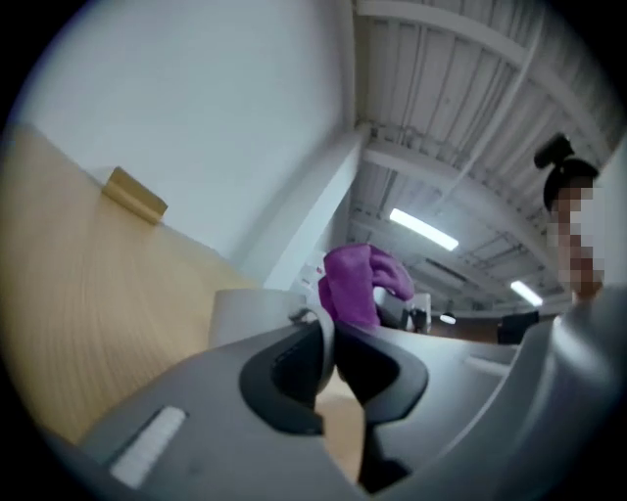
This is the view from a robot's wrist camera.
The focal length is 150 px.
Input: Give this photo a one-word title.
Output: Gripper
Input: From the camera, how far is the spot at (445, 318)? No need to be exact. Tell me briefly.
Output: 3.2 m.
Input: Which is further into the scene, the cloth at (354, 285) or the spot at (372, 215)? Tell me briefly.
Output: The spot at (372, 215) is farther.
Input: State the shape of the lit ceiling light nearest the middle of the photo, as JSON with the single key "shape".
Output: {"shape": "long rectangle"}
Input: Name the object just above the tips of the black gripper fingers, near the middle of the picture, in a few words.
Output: a purple cloth
